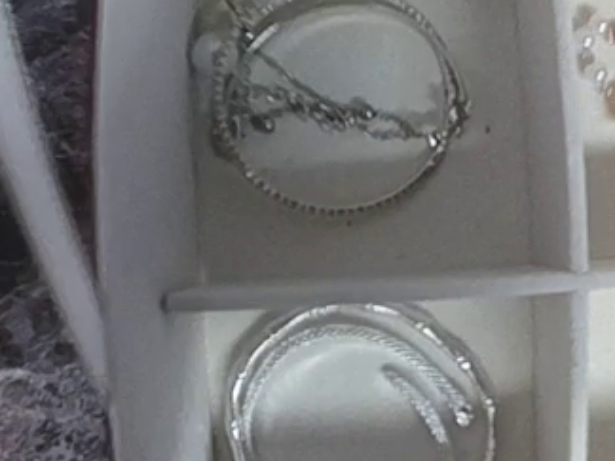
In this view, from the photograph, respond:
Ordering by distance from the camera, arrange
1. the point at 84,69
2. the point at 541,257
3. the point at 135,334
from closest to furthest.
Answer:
the point at 135,334
the point at 541,257
the point at 84,69

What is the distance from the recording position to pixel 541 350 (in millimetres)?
146

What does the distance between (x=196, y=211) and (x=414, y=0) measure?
0.243 ft

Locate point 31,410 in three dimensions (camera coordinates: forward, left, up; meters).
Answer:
(0.171, 0.080, -0.051)

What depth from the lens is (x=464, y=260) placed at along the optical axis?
0.154m

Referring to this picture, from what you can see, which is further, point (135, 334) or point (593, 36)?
point (593, 36)

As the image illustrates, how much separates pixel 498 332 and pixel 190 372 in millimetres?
74

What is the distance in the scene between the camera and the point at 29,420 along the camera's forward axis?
0.171 meters

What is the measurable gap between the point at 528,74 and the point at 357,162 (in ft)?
0.150

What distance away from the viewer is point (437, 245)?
0.154 metres

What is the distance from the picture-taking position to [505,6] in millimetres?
150

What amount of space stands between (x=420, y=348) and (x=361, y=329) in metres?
0.015

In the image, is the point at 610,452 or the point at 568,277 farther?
the point at 610,452

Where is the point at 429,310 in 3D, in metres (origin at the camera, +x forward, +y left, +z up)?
(0.155, -0.030, -0.019)

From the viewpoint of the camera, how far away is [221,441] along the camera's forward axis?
0.160 meters

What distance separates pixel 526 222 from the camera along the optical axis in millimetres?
152

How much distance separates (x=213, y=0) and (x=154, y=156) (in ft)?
0.166

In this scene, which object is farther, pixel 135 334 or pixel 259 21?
pixel 259 21

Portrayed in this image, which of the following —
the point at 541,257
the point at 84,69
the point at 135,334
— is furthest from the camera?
the point at 84,69

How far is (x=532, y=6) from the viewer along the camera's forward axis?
13.6 cm

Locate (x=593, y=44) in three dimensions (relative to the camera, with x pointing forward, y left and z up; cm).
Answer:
(14.7, -7.0, 4.7)

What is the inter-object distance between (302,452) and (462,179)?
0.079m

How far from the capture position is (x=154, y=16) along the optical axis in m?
0.130
